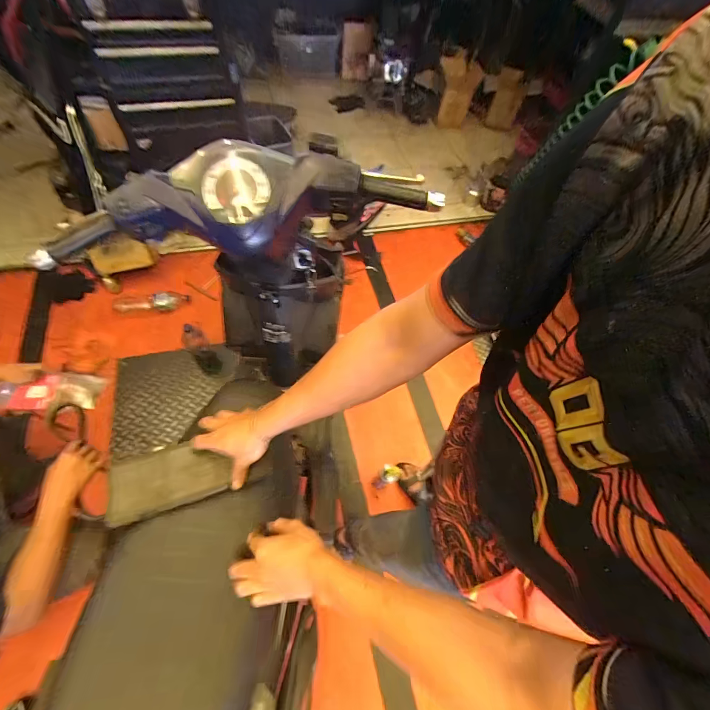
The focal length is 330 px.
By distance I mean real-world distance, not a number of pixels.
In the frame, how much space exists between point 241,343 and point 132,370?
2.528 feet

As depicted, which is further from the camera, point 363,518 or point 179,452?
point 363,518

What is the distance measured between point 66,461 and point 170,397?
69.2 centimetres

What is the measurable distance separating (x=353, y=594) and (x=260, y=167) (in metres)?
0.616

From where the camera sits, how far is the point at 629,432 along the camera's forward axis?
19.4cm

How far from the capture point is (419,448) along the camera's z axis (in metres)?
1.365

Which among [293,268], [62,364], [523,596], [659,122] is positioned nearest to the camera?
[659,122]

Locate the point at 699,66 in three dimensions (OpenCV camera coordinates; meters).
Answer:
(0.169, -0.142, 0.165)

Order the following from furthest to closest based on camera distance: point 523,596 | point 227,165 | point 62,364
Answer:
point 62,364
point 227,165
point 523,596

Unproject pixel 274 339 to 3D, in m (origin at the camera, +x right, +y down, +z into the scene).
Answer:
(-0.241, -0.045, 1.007)

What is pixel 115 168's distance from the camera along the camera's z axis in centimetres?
171.2

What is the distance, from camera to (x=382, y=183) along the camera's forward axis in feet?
1.924

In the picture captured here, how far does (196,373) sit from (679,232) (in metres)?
1.611

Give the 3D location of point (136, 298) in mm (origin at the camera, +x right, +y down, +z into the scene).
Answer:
(-1074, -277, 1645)

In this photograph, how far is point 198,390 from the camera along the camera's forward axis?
147.9cm

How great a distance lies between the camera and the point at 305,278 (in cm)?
82.7

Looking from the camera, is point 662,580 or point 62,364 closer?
point 662,580

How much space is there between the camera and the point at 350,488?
1299mm

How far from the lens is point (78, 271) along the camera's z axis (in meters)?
1.691

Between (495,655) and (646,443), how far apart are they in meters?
0.205

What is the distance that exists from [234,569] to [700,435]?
49.9 centimetres

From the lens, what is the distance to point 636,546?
19.1 cm

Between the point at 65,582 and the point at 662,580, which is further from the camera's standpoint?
the point at 65,582
